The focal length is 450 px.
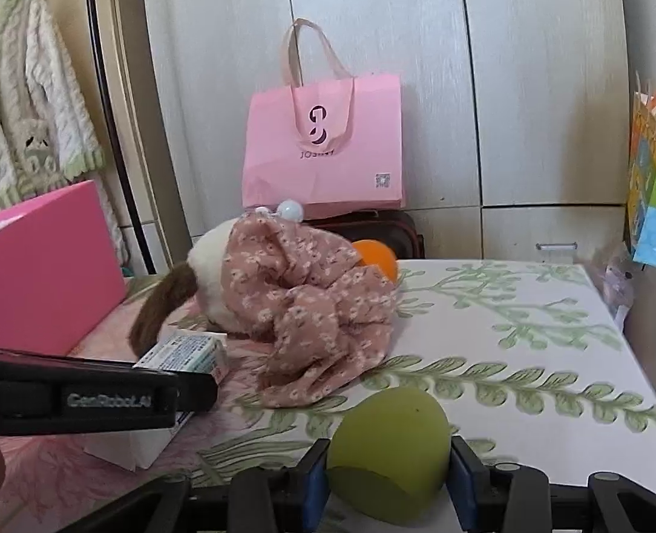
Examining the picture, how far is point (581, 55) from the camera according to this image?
76.4 centimetres

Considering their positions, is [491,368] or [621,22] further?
[621,22]

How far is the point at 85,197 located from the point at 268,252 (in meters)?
0.210

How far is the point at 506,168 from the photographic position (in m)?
0.901

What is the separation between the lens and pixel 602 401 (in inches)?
6.77

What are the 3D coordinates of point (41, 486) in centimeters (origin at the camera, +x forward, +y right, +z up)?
(17.7, -15.2, -10.1)

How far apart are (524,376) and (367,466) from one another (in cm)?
12.4

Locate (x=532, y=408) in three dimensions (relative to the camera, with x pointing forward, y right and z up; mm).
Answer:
(178, 90, -61)

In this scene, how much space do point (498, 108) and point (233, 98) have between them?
1.857 ft

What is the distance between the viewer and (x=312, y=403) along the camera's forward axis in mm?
203

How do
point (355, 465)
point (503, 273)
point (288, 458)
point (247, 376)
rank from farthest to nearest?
point (503, 273) → point (247, 376) → point (288, 458) → point (355, 465)

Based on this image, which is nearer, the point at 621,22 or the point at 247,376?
the point at 247,376

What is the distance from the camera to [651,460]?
0.443 ft

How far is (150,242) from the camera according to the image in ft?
4.191

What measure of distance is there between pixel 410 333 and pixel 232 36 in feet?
2.943

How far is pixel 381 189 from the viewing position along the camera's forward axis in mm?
806

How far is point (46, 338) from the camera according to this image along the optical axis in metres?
0.285

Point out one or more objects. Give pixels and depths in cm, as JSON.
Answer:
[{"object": "floral bed", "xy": [532, 343], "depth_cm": 22.3}, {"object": "green egg-shaped sponge", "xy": [390, 452], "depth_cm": 11.3}]
